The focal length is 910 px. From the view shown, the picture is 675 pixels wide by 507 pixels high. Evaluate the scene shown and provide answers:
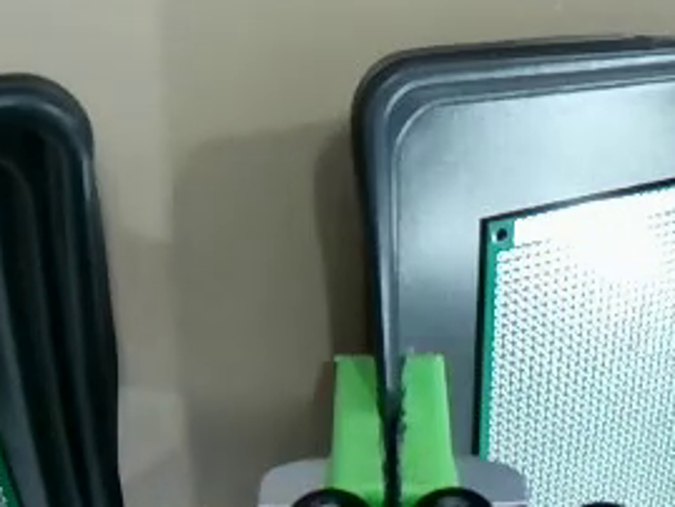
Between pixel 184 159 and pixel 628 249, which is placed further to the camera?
pixel 628 249

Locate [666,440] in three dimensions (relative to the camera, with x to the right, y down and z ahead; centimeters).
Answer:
(7.9, 4.8, 20.9)

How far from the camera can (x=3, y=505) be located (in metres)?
0.157

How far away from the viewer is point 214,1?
0.141 meters

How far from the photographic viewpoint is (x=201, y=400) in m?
0.170

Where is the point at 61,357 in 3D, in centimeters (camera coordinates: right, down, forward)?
(-4.0, 1.6, 12.8)

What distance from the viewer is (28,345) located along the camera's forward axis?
0.141 metres

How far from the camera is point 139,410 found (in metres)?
0.165

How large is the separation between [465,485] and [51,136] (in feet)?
0.239

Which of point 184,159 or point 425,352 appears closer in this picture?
point 184,159

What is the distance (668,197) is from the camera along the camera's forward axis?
0.177 m

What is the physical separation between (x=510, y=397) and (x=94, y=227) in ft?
0.334

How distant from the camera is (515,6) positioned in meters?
0.164

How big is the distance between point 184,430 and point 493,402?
2.44 inches

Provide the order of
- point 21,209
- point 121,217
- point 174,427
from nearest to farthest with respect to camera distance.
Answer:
point 21,209, point 121,217, point 174,427

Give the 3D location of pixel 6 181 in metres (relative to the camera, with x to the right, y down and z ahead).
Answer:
(-0.049, -0.010, 0.127)

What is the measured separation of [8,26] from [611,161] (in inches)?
4.43

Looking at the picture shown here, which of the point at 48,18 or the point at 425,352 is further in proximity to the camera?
the point at 425,352

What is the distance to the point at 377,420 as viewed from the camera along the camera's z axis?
0.136m

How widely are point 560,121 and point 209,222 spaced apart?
6.6 cm

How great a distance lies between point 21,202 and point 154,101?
31 mm

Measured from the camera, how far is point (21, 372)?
147 millimetres

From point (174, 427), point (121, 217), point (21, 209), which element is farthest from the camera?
point (174, 427)
